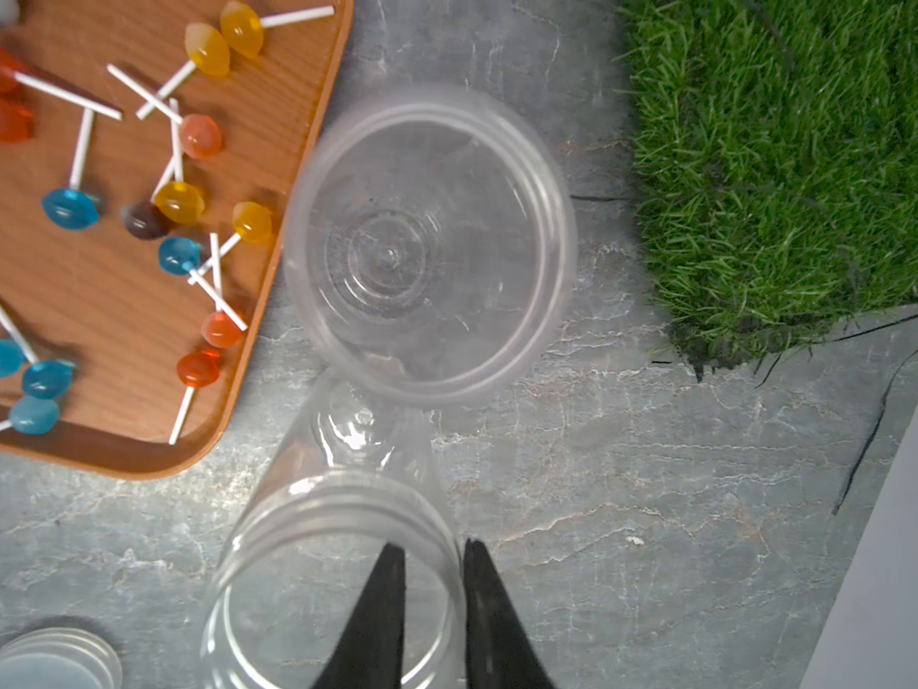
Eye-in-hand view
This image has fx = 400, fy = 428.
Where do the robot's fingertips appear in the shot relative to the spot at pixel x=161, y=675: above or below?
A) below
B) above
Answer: B) above
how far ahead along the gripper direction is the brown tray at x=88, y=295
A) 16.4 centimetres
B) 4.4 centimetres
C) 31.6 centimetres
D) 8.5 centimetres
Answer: D) 8.5 centimetres
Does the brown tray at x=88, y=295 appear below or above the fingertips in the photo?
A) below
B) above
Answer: B) above
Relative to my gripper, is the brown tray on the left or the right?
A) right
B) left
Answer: B) left
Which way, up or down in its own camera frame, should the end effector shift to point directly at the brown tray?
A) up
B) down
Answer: A) up
